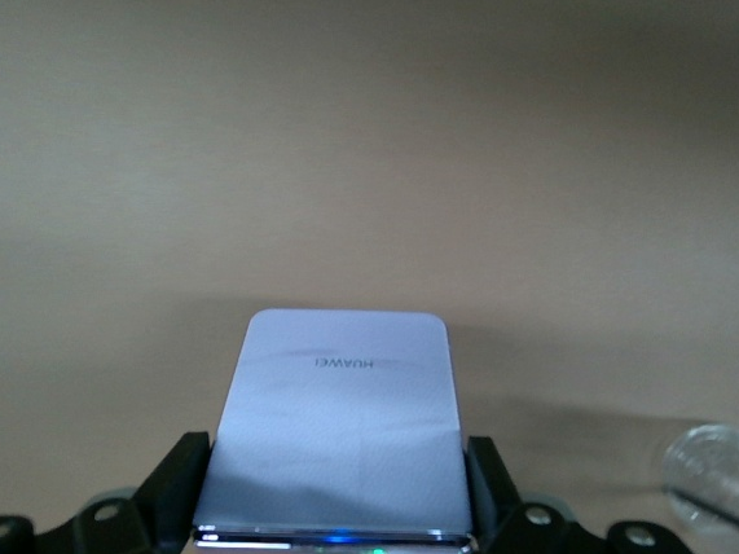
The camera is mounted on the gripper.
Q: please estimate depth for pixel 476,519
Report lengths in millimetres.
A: 133 millimetres
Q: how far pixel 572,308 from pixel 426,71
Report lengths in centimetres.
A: 15.3 centimetres
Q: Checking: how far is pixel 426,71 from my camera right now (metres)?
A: 0.268 metres
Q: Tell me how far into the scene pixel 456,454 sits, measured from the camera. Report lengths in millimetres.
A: 143 millimetres
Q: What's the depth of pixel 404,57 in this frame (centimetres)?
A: 26.7 centimetres
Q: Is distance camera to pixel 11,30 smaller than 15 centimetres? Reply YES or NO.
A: NO
